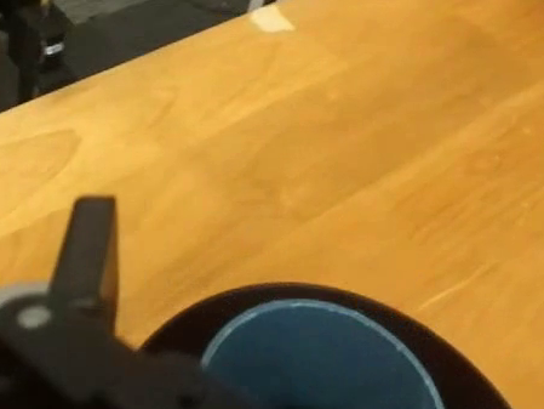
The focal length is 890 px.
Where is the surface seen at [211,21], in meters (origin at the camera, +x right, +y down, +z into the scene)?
(-0.120, -0.363, 1.737)

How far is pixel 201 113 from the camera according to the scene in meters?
0.512

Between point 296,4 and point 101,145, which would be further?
point 296,4

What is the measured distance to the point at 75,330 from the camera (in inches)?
4.40

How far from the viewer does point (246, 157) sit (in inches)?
19.61

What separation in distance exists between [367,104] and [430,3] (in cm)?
14.0

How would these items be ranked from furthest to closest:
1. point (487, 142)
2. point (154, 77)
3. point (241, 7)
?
point (241, 7) → point (487, 142) → point (154, 77)

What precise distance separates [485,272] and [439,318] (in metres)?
0.046

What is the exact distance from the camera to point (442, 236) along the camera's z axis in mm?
498

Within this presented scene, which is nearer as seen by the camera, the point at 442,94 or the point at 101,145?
the point at 101,145

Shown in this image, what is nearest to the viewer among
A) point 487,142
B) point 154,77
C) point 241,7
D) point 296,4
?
point 154,77

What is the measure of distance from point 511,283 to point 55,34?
11.04 inches

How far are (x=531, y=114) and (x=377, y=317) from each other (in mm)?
279

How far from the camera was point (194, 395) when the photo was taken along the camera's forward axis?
93 millimetres

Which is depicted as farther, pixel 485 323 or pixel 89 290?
pixel 485 323

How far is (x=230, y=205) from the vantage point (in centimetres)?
47.3

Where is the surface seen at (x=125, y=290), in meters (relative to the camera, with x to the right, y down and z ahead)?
(-0.070, 0.041, 0.422)

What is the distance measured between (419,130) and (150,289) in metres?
0.212

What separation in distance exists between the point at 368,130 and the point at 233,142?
0.088m

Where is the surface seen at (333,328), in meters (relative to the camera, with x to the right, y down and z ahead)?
(0.020, 0.041, 0.305)

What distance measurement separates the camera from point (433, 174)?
0.528 metres

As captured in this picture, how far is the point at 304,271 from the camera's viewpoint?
0.457m

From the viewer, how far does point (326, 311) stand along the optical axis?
299mm
